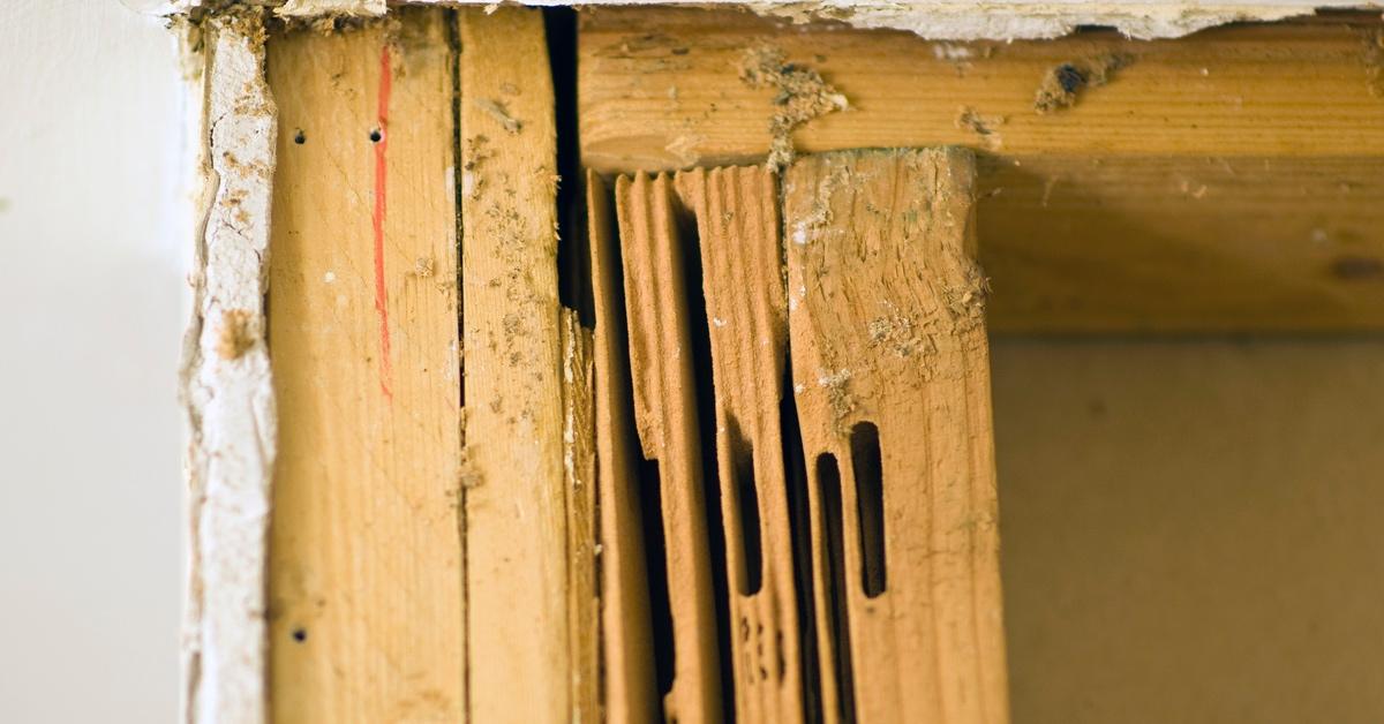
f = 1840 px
pixel (50, 555) vs pixel (904, 534) nearer - Pixel (904, 534).
camera depth of the red marking on wood - 467 mm.
distance from the red marking on wood at (380, 226) to pixel (474, 5) - 63 mm.
range to pixel (474, 5) - 477 mm.
distance from camera to pixel (789, 401) - 463 mm.
